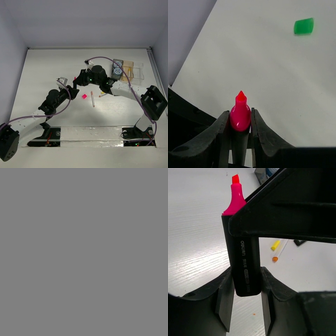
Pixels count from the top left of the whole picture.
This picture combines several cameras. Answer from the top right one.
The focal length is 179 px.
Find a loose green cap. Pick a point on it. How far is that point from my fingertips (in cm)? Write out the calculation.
Where the fingertips would meet: at (240, 114), depth ≈ 14.9 cm
Loose green cap: at (303, 26), depth ≈ 30.4 cm
Forward = object depth − fingertip depth = 30.4 − 14.9 = 15.5 cm
Right of the fingertips ≈ 10.2 cm
Down from the fingertips ≈ -13.0 cm
Straight-line distance = √(forward² + right² + down²) = √(15.5² + 10.2² + (-13.0)²) = 22.7 cm
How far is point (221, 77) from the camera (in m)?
0.448
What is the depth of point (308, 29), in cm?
30.0
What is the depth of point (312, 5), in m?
0.316
